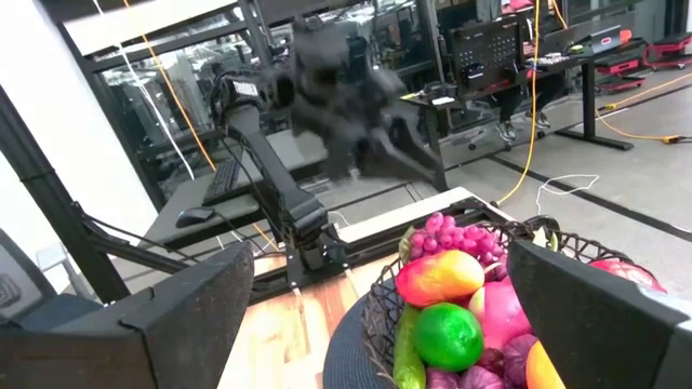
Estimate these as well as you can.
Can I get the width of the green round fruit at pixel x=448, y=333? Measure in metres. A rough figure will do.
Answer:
Maybe 0.07 metres.
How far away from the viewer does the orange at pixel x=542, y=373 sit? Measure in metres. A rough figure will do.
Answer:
Its depth is about 0.29 metres.
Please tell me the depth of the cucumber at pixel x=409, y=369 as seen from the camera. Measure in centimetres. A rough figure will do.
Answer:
36 centimetres from the camera.
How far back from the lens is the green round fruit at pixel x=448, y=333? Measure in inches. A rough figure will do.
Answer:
13 inches.
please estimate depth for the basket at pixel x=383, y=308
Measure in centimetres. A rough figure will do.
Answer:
I'd estimate 46 centimetres.
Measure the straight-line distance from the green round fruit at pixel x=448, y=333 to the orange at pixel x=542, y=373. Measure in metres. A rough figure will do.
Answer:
Approximately 0.08 metres.
